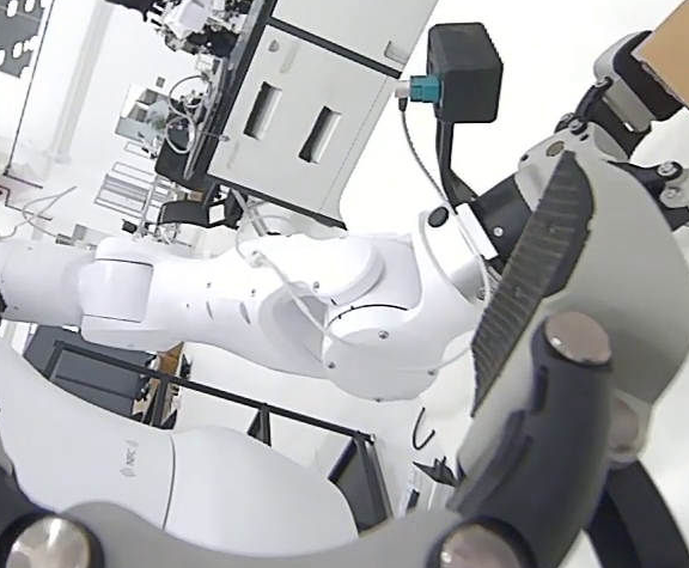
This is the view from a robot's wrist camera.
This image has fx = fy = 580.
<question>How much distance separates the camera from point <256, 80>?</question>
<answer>The z-distance from the camera to point <256, 80> is 108.8 cm.</answer>
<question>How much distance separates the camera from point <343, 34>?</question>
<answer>The z-distance from the camera to point <343, 34> is 106.1 cm.</answer>
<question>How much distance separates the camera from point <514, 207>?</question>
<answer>The z-distance from the camera to point <514, 207> is 34.1 cm.</answer>
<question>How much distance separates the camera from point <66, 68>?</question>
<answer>The z-distance from the camera to point <66, 68> is 566.0 cm.</answer>
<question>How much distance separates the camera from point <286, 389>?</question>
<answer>The z-distance from the camera to point <286, 389> is 286.9 cm.</answer>
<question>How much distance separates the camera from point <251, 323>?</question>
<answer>The z-distance from the camera to point <251, 323> is 41.0 cm.</answer>
